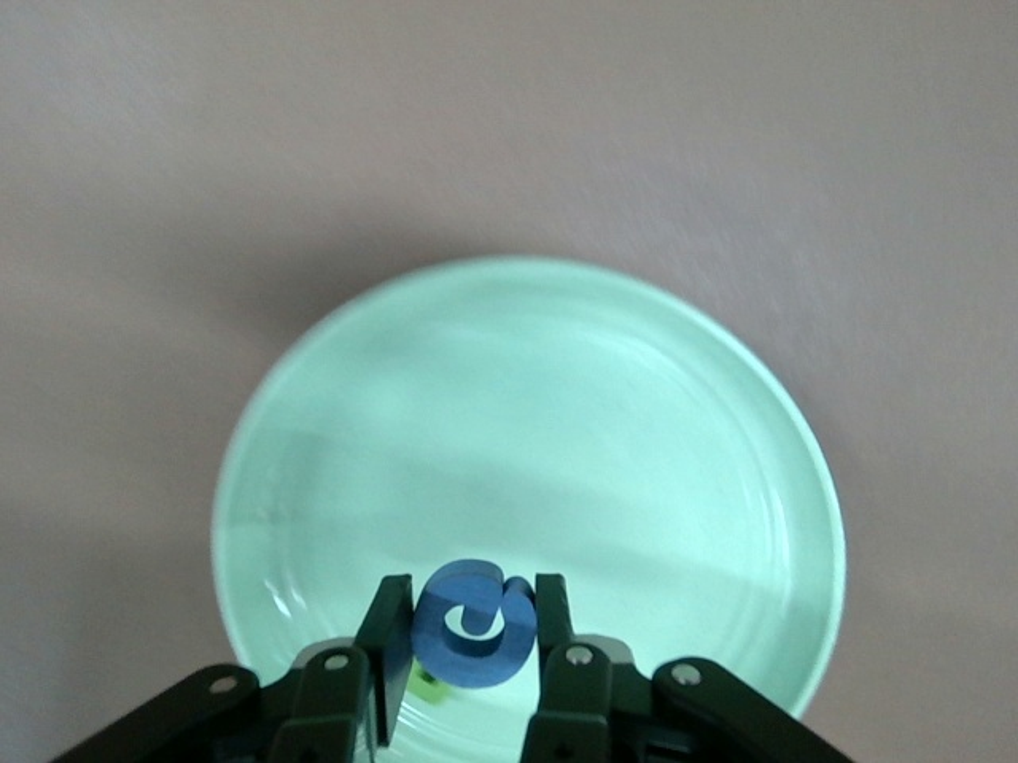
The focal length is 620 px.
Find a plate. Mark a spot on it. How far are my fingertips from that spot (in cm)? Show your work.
Where the fingertips would meet: pixel (472, 607), depth ≈ 16.4 cm
Plate: pixel (528, 414), depth ≈ 20.4 cm
Ahead = object depth − fingertip depth = 20.4 − 16.4 = 4.0 cm
Right of the fingertips ≈ 1.6 cm
Down from the fingertips ≈ -5.0 cm
Straight-line distance = √(ahead² + right² + down²) = √(4.0² + 1.6² + (-5.0)²) = 6.6 cm
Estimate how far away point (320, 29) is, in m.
0.193
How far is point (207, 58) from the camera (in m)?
0.197
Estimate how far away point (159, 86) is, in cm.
20.0
